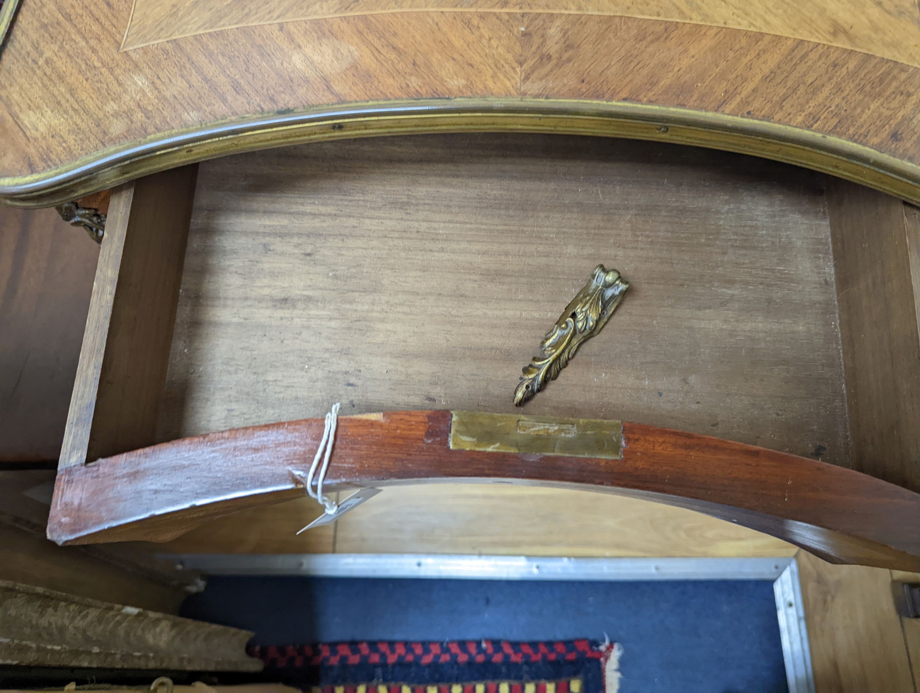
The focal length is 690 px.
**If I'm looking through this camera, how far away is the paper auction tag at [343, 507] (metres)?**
0.319 meters

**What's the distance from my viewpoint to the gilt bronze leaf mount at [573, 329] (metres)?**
0.334 meters

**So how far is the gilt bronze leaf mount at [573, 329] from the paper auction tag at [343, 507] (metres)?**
0.137 meters

